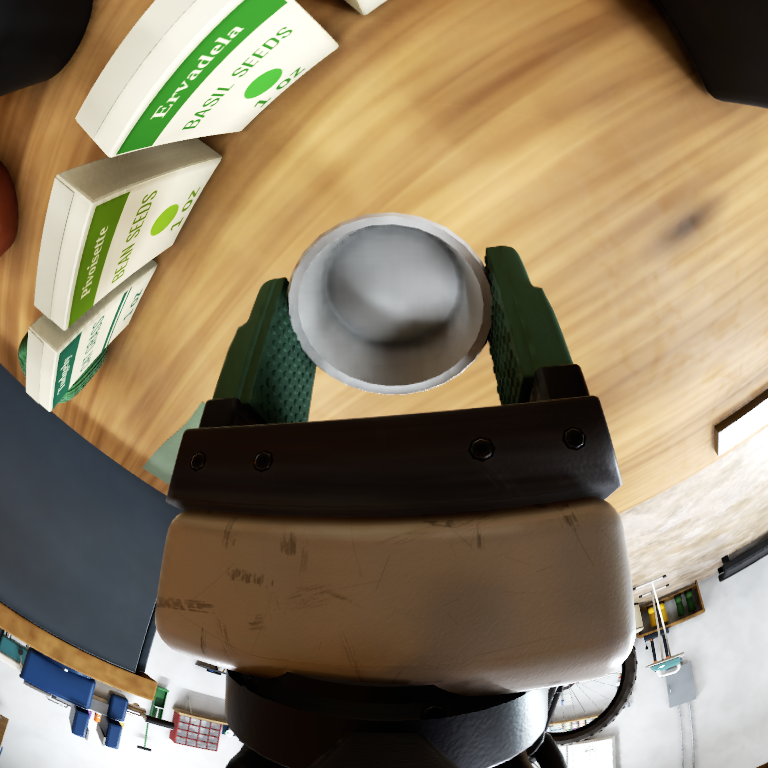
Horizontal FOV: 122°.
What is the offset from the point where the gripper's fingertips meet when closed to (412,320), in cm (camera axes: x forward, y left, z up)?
(1.4, -0.8, -0.5)

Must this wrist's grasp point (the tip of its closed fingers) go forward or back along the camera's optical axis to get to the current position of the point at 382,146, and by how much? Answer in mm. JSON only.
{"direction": "forward", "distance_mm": 38}

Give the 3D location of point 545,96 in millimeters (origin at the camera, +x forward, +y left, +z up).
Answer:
(136, -87, 155)

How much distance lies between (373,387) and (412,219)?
66 mm

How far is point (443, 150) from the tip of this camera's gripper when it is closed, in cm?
10.8

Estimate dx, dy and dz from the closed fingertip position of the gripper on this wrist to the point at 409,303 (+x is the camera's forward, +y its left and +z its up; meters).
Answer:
(0.009, -0.007, 0.001)

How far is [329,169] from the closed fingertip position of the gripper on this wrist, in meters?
0.108

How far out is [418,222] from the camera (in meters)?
0.095

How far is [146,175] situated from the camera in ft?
0.370

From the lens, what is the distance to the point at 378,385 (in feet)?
0.453

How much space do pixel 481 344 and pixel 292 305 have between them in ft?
0.217

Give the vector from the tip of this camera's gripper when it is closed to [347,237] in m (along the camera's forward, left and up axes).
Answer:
(-0.008, 0.016, 0.021)

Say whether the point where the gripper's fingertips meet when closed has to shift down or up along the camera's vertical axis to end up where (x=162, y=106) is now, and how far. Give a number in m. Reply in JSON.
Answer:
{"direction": "up", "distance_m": 0.059}

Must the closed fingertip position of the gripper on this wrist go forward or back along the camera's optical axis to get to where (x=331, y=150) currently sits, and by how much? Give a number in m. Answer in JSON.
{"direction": "forward", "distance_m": 0.041}

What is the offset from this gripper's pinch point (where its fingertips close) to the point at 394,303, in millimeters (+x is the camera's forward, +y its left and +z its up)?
(9, -1, 1)

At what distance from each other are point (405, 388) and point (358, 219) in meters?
0.066

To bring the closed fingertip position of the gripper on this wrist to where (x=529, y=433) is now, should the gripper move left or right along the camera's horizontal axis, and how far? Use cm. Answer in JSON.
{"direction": "right", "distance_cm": 2.4}

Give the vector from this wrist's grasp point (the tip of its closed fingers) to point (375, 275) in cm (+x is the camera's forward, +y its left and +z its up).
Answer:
(0.2, 0.6, 1.0)

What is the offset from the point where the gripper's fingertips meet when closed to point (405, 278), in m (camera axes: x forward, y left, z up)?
(0.002, -0.005, 0.009)

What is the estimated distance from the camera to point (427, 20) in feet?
0.379
